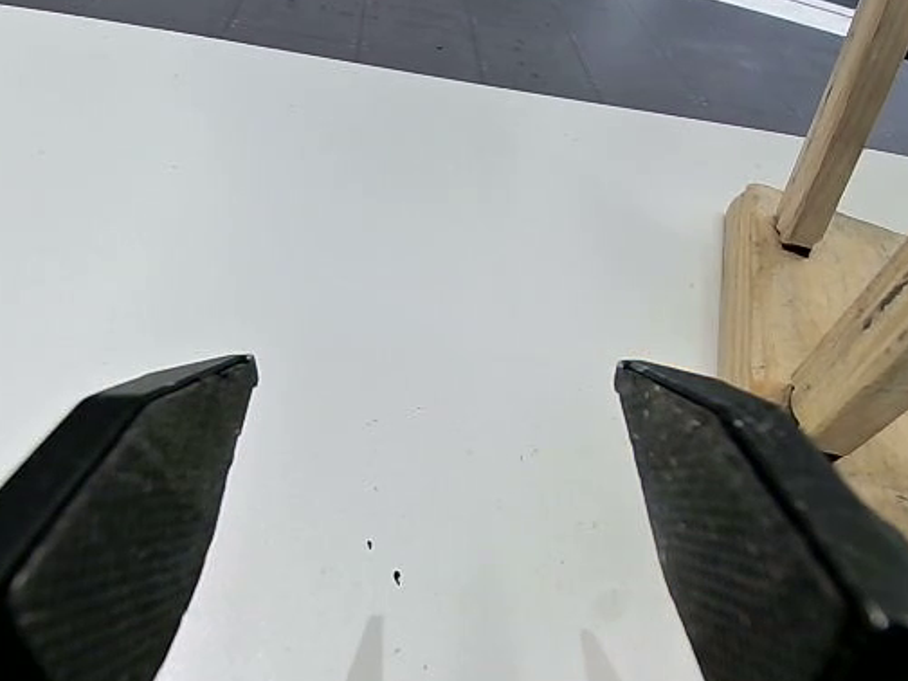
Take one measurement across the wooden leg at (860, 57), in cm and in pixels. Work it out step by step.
Real size: about 2.5 cm
Opposite edges: (842, 50), (895, 71)
Size in pixels = sqrt((895 - 842)^2 + (71 - 50)^2) = 57 px
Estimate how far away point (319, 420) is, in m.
0.208
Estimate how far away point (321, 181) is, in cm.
30.8
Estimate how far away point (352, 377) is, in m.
0.224
